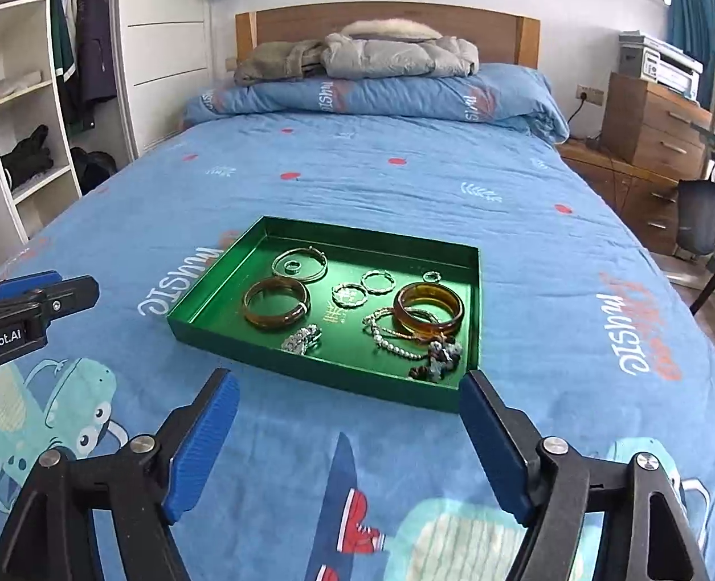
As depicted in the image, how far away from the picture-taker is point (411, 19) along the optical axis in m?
1.306

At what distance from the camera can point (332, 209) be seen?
1.871ft

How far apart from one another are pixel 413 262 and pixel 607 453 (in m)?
0.321

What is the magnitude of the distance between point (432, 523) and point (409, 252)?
32.3 cm

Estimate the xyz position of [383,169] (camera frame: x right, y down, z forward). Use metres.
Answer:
(0.058, -0.261, 0.728)

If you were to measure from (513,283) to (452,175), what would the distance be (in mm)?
384

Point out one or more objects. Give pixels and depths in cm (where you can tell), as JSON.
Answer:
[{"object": "amber bangle", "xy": [429, 310]}, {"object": "green tray", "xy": [209, 306], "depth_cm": 38.0}, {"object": "brown bangle", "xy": [276, 303]}]

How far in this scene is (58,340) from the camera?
1.080 ft

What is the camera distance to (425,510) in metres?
0.217

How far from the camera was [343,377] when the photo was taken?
288 mm

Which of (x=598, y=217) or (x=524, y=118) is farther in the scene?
(x=524, y=118)

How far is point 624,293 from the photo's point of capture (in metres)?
0.403

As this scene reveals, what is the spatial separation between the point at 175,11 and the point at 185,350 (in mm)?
1869

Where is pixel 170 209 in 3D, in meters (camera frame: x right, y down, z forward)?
(-0.357, -0.152, 0.591)

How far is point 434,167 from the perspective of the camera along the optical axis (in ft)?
2.495

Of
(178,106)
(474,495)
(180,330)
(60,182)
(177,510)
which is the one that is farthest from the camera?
(178,106)

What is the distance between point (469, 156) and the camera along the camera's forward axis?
839 millimetres

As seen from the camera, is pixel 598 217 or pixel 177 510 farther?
pixel 598 217
